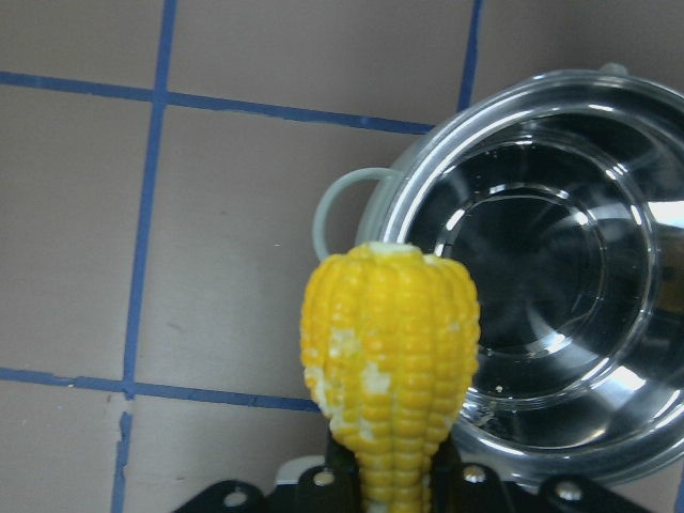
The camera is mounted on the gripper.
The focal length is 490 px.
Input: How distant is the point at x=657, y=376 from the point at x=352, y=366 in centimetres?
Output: 27.4 cm
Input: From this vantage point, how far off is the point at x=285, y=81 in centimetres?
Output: 38.9 cm
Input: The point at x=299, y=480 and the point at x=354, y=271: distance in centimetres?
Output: 5.4 cm
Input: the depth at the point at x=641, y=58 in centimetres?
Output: 39.5 cm
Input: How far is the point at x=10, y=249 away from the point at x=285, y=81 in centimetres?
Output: 25.7 cm
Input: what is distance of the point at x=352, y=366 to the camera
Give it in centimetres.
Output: 12.7 cm
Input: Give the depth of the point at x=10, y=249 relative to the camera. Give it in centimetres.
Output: 39.3 cm
